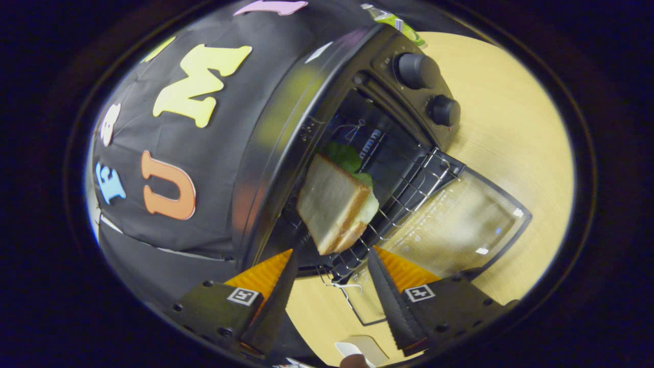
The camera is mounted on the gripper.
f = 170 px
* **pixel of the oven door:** <459, 219>
